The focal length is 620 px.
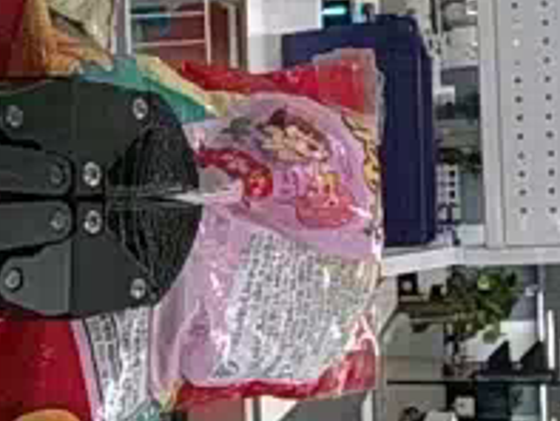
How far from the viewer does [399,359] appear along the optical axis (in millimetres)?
8298

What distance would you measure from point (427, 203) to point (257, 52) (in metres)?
0.555

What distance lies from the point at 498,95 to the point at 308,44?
983 mm

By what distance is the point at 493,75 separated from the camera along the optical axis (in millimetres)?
506

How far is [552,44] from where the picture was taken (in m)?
0.491

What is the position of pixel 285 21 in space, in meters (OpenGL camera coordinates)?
(0.017, 0.458, -1.511)

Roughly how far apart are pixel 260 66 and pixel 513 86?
0.905 metres

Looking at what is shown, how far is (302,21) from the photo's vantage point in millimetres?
1635

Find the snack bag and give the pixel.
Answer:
(294, 311)

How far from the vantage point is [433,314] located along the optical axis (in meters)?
8.453

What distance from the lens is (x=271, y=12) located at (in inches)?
56.46

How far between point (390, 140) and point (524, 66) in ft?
2.832

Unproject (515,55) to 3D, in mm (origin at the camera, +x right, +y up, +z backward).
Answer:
(201, 134, -500)

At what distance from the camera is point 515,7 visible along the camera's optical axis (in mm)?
501

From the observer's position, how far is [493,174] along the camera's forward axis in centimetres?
51.0
